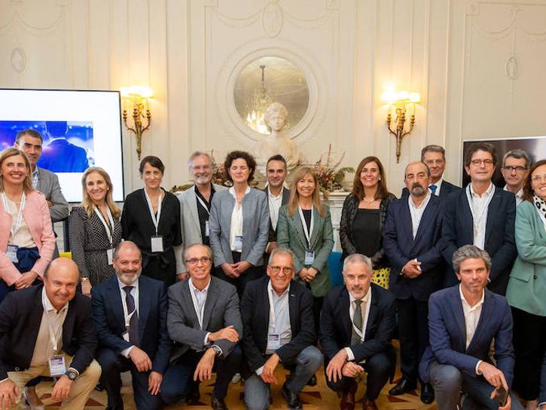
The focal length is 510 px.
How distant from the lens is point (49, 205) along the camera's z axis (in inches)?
145

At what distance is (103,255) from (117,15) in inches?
136

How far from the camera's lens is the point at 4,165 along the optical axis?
294 cm

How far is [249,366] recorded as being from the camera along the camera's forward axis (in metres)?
3.34

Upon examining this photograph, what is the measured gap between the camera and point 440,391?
288 centimetres

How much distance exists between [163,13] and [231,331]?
4176 millimetres

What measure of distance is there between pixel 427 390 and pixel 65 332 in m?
2.43

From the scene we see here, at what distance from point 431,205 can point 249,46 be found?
3.43 meters

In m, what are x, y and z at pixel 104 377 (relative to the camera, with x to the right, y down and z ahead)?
(-1.05, 1.08, 3.05)

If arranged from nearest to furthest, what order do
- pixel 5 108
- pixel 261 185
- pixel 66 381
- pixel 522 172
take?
pixel 66 381
pixel 522 172
pixel 5 108
pixel 261 185

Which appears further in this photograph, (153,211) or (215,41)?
(215,41)

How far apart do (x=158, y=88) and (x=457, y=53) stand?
3.65 metres

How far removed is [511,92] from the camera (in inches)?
271

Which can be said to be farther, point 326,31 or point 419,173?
point 326,31

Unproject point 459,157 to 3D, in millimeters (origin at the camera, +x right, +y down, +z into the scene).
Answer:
(2279, -573, 6798)

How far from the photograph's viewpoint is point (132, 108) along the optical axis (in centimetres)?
580

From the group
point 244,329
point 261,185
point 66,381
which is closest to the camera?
point 66,381

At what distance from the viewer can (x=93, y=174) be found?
11.3 ft

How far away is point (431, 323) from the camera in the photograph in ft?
9.91

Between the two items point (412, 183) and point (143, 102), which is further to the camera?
point (143, 102)

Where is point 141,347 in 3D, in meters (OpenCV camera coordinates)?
(-0.84, 0.92, 3.16)

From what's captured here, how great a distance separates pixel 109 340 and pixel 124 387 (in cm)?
80

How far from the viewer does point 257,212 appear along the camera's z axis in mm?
3886
